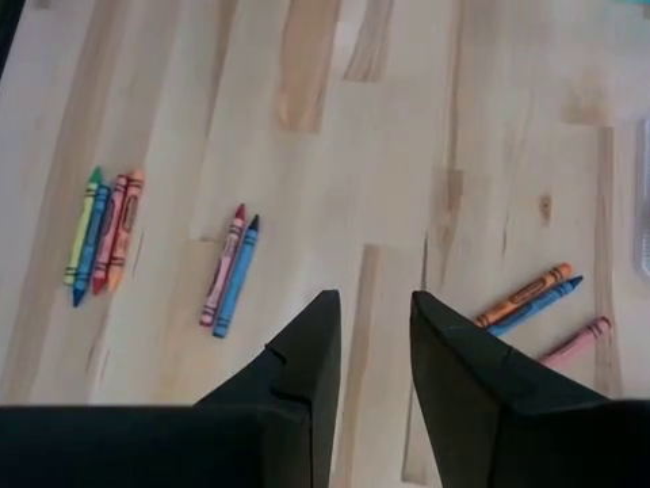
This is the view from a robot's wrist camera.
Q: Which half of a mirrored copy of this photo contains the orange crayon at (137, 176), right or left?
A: Right.
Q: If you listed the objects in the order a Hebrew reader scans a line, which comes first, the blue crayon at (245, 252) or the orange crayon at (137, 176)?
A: The blue crayon.
